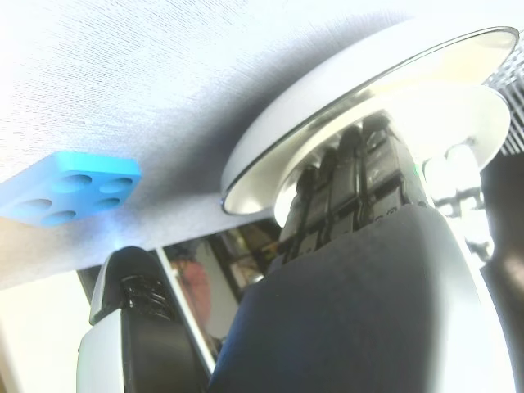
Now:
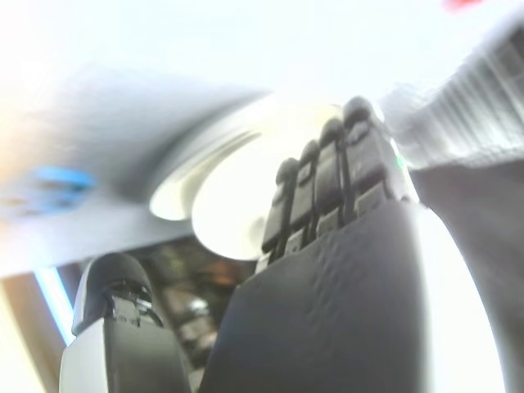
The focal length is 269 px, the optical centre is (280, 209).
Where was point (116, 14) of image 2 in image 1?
out of view
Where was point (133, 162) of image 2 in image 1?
[196, 145]
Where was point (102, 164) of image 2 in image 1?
[156, 148]
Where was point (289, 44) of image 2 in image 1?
out of view
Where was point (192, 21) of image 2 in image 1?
out of view
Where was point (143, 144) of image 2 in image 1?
[208, 119]
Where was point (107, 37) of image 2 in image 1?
out of view
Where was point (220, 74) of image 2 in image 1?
out of view
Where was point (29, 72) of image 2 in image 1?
out of view
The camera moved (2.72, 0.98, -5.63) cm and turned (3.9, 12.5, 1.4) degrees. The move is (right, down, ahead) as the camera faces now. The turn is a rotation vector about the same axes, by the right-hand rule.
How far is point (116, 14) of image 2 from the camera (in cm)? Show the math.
Same point in image 1: out of view, so can't triangulate
Depth by eye ≈ 8.6 cm
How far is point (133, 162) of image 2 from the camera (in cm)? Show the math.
Same point in image 1: (196, 145)
Lens distortion: small
Without the rotation = (196, 145) rotated by (-3.9, -12.5, -1.4) degrees = (126, 162)
Parallax in x = 126 − 133 = -7 px, too small to triangulate
Depth by eye ≈ 17.8 cm
